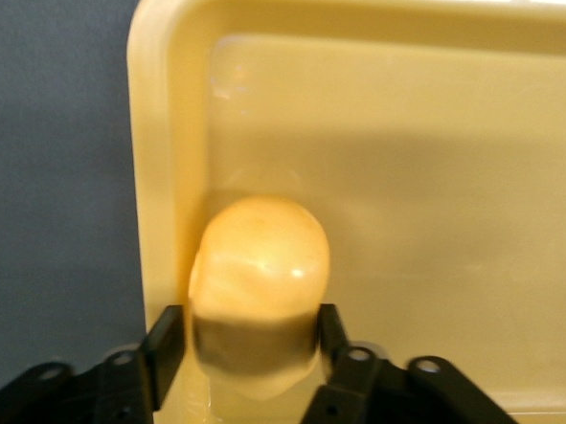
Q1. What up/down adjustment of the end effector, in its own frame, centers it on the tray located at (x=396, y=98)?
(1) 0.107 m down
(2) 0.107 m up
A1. 2

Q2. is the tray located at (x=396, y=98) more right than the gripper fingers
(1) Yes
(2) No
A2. 1

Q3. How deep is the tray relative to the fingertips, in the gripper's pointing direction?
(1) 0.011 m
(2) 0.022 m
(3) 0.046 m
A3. 1

